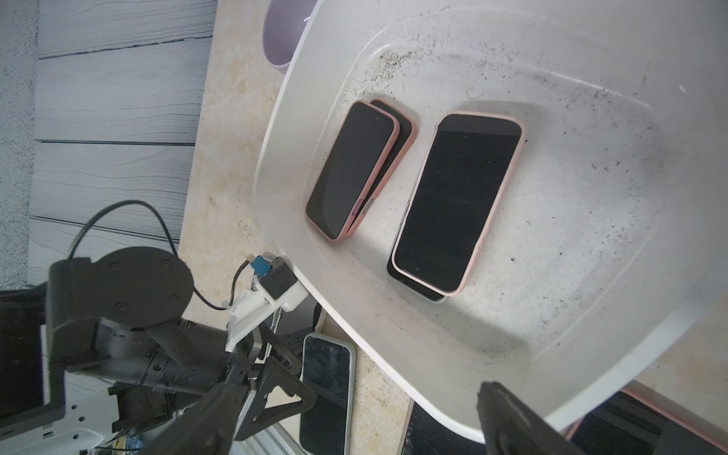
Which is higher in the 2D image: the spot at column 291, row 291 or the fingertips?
The spot at column 291, row 291.
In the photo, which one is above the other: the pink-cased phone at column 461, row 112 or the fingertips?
The pink-cased phone at column 461, row 112.
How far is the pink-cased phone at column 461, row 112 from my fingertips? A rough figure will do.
Approximately 24 cm.
